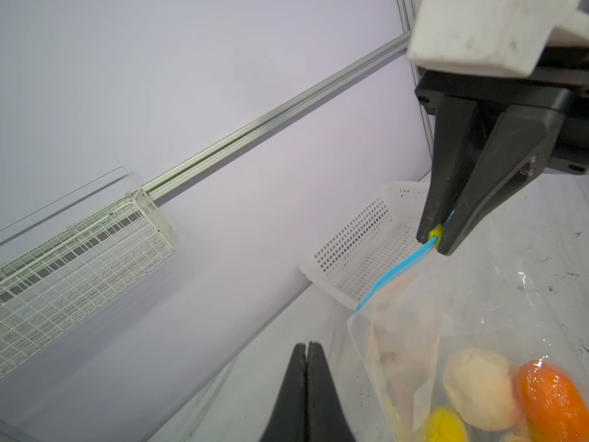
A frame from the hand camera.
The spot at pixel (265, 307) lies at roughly 64.6 cm from the camera.
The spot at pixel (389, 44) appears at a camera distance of 64.4 cm.
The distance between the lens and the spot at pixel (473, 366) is 25.9 cm.
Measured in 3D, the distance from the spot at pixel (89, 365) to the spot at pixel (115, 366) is 4.1 cm.
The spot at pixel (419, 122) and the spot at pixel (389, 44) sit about 25.6 cm from each other.
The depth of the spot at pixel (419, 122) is 79.1 cm.
